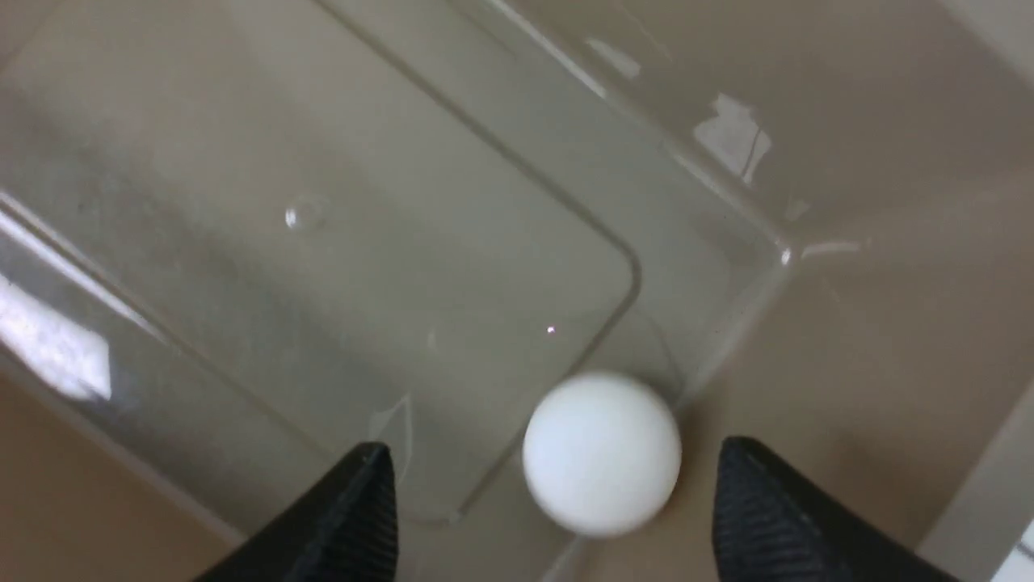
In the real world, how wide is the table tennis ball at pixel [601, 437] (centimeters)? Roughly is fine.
about 4 centimeters

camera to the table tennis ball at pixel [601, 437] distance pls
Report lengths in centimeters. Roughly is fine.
about 17 centimeters

